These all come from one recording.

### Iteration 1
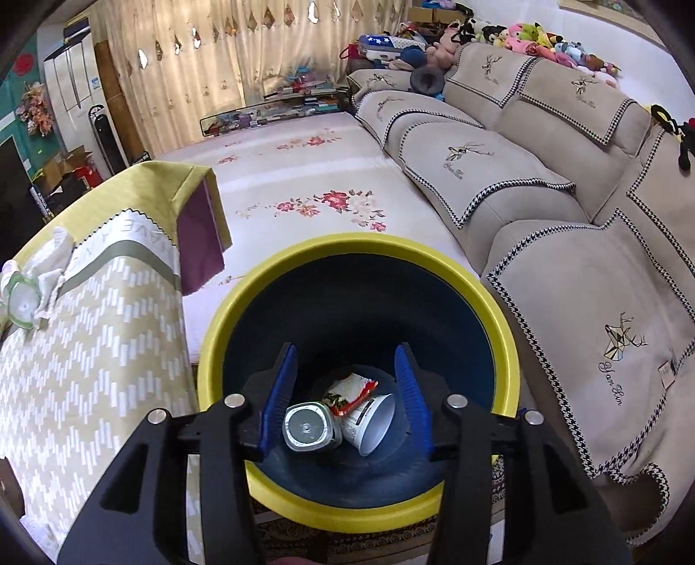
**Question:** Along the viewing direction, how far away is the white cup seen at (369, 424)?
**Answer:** 29 cm

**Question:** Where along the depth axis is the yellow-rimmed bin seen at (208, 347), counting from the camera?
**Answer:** 18 cm

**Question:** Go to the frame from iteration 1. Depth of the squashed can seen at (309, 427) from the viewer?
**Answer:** 24 cm

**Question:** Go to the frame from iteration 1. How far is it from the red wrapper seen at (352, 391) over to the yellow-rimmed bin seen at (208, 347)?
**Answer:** 21 cm


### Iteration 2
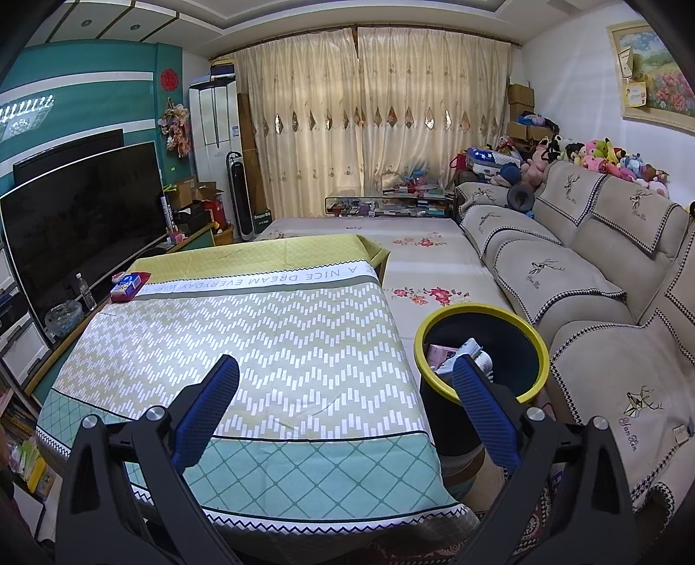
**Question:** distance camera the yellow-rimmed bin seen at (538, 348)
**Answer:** 36 cm

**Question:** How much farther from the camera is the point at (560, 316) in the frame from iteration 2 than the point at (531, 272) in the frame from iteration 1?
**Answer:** 23 cm

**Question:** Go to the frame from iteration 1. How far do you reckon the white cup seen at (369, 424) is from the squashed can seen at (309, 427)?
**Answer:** 9 cm

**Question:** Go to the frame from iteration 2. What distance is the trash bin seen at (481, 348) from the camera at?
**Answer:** 42 cm

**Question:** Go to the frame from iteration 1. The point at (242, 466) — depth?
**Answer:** 5 cm

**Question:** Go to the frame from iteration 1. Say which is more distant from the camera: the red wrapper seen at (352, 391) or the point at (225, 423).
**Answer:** the red wrapper seen at (352, 391)

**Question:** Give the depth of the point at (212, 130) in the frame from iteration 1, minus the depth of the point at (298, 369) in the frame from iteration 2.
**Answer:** 160 cm

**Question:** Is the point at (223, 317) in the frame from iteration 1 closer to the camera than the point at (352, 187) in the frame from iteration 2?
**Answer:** yep

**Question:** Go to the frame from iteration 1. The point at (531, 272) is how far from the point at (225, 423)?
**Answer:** 68 cm

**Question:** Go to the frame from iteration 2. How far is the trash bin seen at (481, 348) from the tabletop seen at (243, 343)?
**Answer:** 39 cm

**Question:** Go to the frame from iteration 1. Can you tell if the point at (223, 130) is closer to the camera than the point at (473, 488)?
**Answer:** nope

